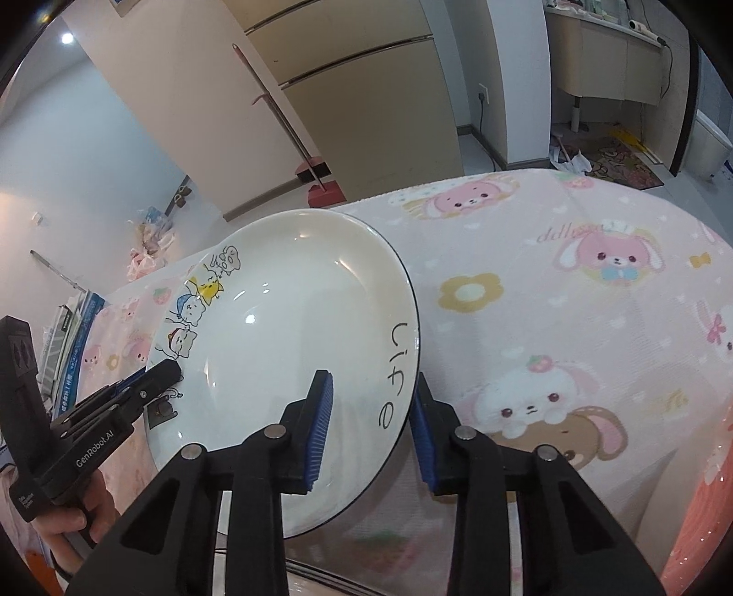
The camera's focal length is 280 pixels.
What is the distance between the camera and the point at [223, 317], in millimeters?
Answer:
196
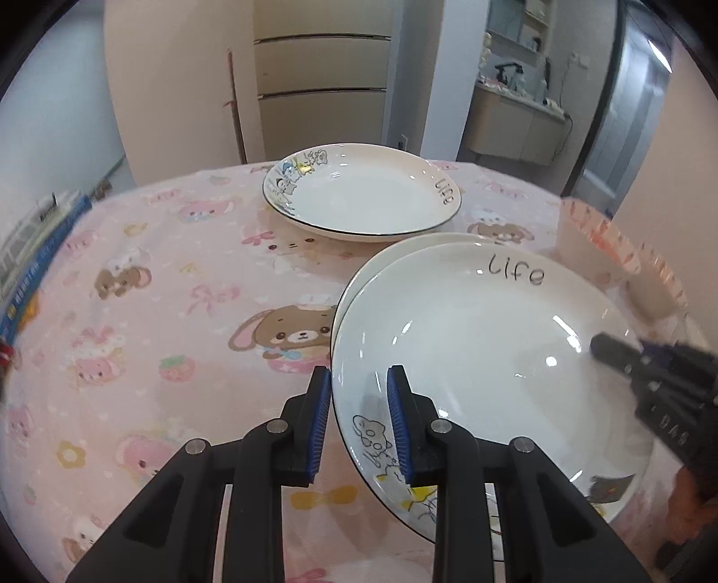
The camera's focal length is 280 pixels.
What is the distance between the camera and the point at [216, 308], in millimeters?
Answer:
187
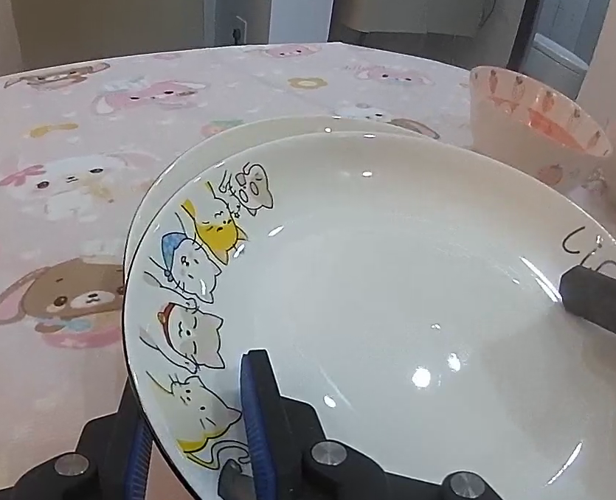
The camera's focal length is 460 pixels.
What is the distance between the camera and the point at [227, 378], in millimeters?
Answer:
134
